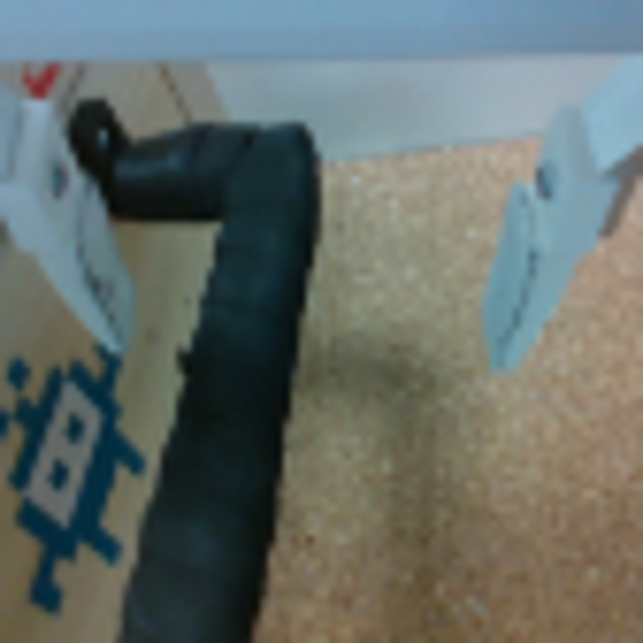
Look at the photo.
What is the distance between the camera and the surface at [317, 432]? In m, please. 0.369 m.
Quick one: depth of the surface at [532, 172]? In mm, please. 432 mm.
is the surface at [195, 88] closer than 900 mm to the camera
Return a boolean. True
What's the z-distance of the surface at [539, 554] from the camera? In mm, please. 311 mm.
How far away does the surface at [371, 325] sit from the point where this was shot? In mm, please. 398 mm.
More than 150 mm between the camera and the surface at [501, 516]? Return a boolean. True
